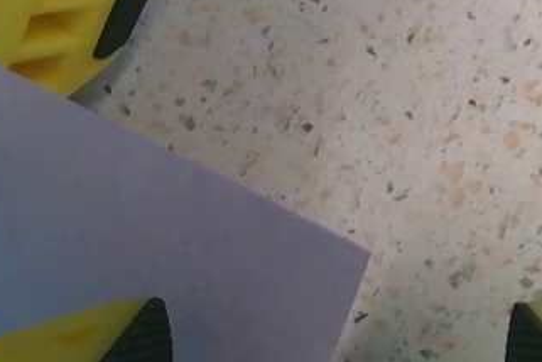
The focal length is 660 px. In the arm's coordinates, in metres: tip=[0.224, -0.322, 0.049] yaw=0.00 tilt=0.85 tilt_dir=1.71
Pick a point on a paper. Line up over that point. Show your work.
Paper: pixel (26, 212)
Where the gripper would land: (367, 336)
Gap right in the image ≈ -0.052 m
Gap up in the image ≈ 0.019 m
Image right, in the arm's axes = (cos(yaw), sin(yaw)) = (cos(0.00), sin(0.00)) = (1.000, 0.000)
Image up, in the arm's axes = (-sin(yaw), cos(yaw)) = (0.000, 1.000)
Move = gap right × image right + gap up × image up = -0.052 × (1.000, 0.000) + 0.019 × (0.000, 1.000) = (-0.052, 0.019) m
Goal = tip + move = (0.224, -0.322) + (-0.052, 0.019) = (0.172, -0.303) m
Distance to move = √((-0.052)² + 0.019²) = 0.055 m
Lined up before the move (within 0.02 m)? 0.055 ≥ 0.02, so no
